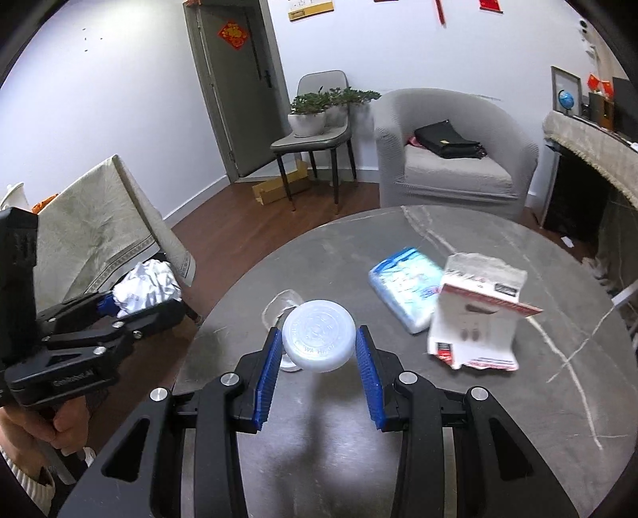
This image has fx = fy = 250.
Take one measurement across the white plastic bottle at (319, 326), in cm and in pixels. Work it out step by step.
True size ≈ 3.9 cm
Edges: (319, 299), (319, 373)
Size in pixels = 373 - 299 = 74 px
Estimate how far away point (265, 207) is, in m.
1.62
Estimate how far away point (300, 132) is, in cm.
123.4
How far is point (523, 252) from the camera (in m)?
0.22
